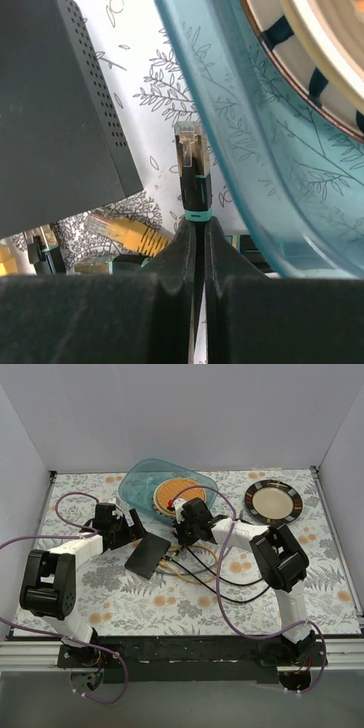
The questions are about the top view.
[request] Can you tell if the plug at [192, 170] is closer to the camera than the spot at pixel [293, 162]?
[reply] Yes.
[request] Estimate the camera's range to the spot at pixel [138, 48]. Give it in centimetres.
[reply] 15.1 centimetres, roughly.
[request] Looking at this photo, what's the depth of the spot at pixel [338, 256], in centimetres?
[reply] Close to 14.4 centimetres.
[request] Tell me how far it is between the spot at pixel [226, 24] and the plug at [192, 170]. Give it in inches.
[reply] Looks like 3.0 inches.
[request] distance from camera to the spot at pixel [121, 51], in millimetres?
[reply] 152 millimetres, roughly.
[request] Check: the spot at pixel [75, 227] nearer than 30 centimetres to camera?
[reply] Yes.
